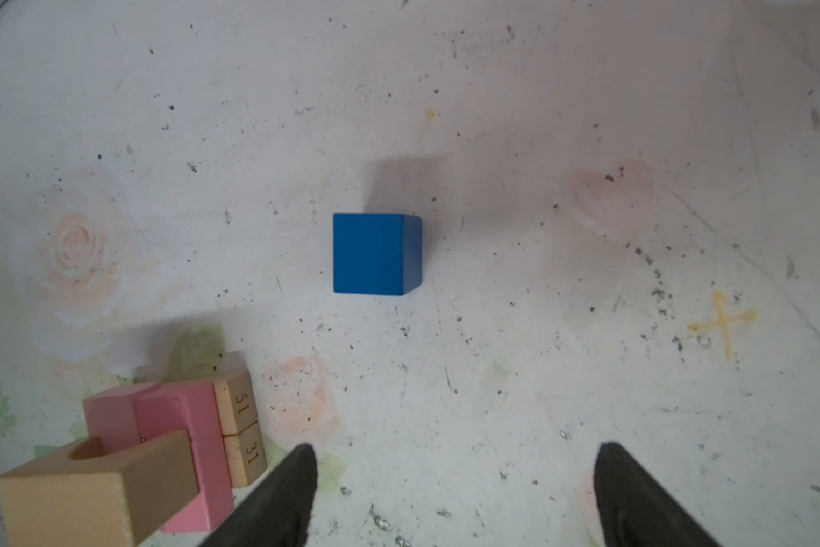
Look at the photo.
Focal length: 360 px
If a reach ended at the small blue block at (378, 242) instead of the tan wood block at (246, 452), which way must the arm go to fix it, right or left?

left

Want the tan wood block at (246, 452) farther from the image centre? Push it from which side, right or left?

right

